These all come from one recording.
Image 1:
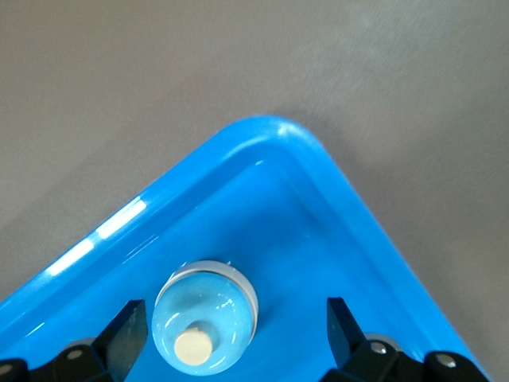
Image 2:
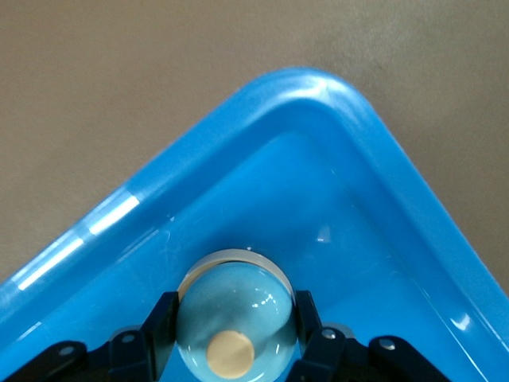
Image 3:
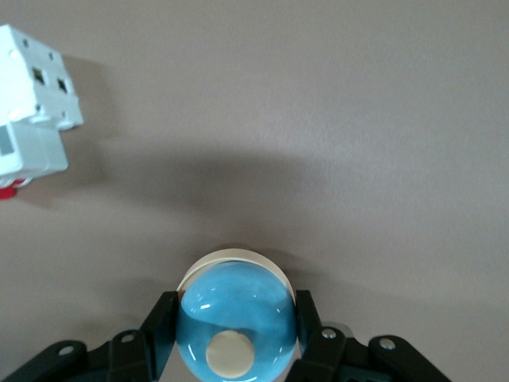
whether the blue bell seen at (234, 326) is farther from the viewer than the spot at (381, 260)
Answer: no
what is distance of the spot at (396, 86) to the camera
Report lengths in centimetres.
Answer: 16.9 cm, roughly.
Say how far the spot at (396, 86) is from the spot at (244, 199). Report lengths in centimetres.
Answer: That's roughly 10.5 cm.
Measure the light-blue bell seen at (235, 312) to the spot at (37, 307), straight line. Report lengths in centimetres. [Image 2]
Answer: I'd say 10.0 cm.
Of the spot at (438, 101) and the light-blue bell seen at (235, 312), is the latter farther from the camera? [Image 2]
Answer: no
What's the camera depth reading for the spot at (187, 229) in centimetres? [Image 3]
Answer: Estimated at 18.1 cm.
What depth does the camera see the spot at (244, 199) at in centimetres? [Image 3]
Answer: 17.8 cm, roughly.
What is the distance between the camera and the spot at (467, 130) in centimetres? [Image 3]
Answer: It's roughly 16.9 cm from the lens.
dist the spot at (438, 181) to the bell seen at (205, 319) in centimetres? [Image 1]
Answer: Just about 15.8 cm.
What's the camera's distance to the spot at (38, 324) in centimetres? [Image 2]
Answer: Roughly 16.9 cm from the viewpoint.
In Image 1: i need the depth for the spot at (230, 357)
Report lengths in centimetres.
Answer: Its depth is about 16.8 cm.
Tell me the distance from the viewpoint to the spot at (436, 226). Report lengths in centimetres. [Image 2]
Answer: It's about 12.8 cm away.
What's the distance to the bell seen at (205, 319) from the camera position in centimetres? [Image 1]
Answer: Depth: 16.2 cm.
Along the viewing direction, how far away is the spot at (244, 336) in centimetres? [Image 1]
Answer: Maybe 17.1 cm.
